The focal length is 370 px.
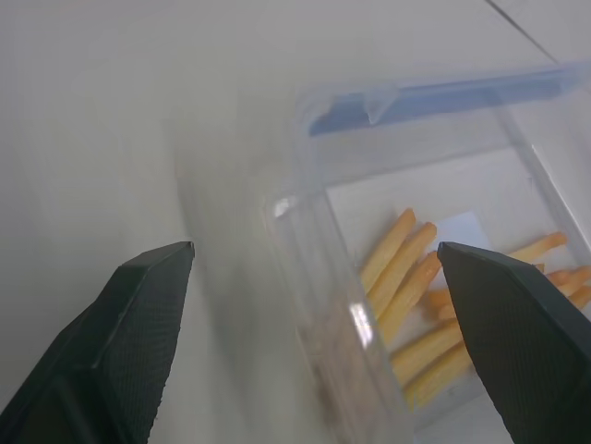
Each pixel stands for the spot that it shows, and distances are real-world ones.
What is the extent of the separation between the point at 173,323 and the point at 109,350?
0.03m

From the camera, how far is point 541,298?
6.5 centimetres

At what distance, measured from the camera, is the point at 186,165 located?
167mm

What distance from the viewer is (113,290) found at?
6.6cm

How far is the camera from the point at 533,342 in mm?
64

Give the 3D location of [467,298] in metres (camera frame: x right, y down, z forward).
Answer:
(0.042, 0.018, 0.087)

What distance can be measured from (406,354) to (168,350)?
118 millimetres

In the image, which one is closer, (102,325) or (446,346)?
(102,325)

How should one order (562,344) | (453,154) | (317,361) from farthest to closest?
(453,154) → (317,361) → (562,344)

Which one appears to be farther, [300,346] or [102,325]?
[300,346]

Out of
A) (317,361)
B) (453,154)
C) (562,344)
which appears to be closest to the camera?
(562,344)

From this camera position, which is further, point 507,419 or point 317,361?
point 317,361

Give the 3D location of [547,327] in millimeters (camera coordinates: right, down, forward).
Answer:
(43, 18, 61)

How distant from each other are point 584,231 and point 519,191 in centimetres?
4.9

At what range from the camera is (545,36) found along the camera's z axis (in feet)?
0.95

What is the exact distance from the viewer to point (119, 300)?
6.4cm

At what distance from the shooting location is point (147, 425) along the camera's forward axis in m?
0.07

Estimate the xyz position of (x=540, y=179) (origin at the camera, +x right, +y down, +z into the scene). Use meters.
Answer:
(0.160, -0.029, 0.236)

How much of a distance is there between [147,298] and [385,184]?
15.4cm

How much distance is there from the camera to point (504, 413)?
2.88 inches

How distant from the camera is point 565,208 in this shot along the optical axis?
23.2cm

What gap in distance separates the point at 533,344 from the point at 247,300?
11.1cm
